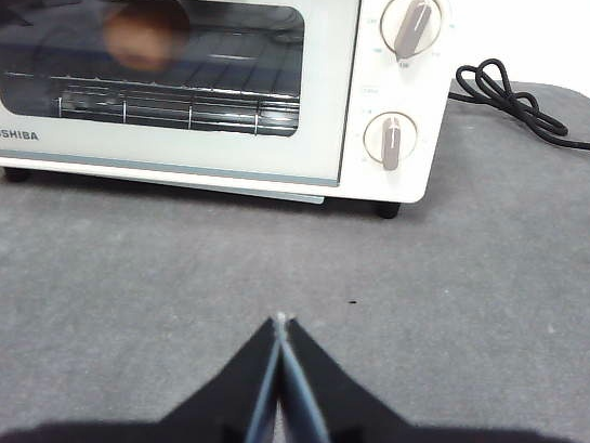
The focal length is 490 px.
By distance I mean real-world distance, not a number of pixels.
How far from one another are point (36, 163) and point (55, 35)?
0.102 meters

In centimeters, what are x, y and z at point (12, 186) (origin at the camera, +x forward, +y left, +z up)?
(40.4, 23.5, 2.9)

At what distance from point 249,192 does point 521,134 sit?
0.362 metres

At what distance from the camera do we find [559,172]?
0.499 m

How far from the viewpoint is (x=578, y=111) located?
66.4 cm

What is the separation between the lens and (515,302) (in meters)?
0.326

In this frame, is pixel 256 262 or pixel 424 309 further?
pixel 256 262

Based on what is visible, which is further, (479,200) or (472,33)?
(472,33)

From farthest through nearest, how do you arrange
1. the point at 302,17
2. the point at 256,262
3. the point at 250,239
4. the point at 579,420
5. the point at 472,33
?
1. the point at 472,33
2. the point at 250,239
3. the point at 256,262
4. the point at 302,17
5. the point at 579,420

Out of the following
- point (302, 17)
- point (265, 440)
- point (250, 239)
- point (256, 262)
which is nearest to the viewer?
point (265, 440)

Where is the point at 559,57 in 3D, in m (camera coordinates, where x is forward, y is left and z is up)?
(0.742, -0.391, 0.242)

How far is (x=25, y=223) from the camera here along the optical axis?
14.22 inches

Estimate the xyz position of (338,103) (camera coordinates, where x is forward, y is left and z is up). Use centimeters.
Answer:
(33.7, -3.0, 8.1)

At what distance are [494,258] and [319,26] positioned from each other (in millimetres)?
208

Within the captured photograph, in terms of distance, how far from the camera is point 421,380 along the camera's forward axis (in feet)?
0.871

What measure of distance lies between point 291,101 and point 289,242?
0.335 feet

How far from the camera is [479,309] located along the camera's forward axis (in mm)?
318

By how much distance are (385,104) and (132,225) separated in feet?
0.672

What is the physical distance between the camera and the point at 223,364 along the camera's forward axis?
10.44 inches

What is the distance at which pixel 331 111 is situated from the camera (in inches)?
13.39

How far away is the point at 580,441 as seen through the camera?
0.791 feet

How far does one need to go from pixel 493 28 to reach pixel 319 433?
2.517 feet

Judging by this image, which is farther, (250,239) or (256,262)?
(250,239)
